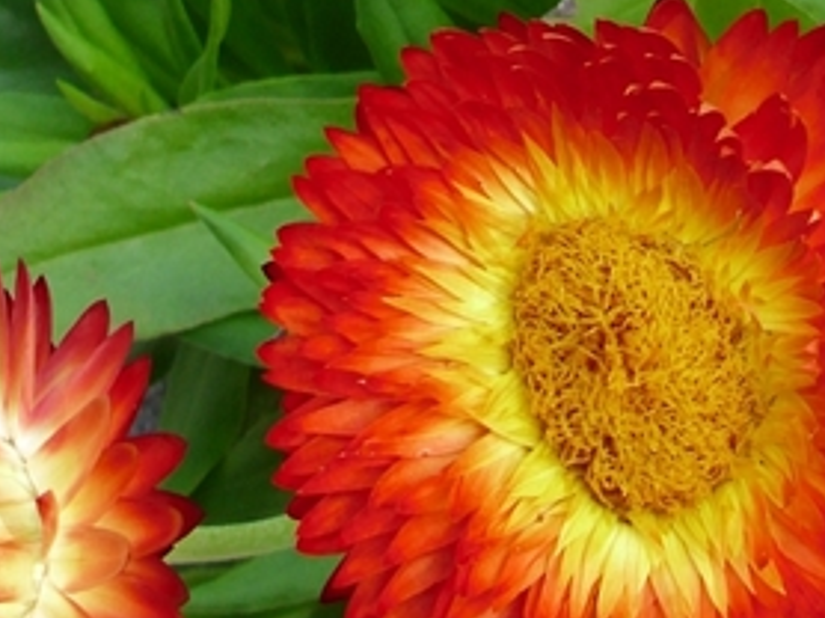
Prompt: Compute the depth of the yellow flower center seen at x=633, y=366 in camera coordinates.
Response: Estimated at 24.5 centimetres.

Prompt: For my lab report, what is the width of the yellow flower center seen at x=633, y=366?
Response: roughly 2.1 centimetres

Prompt: Estimate depth: the orange strawflower seen at x=645, y=381.
Response: Its depth is about 24.5 centimetres.

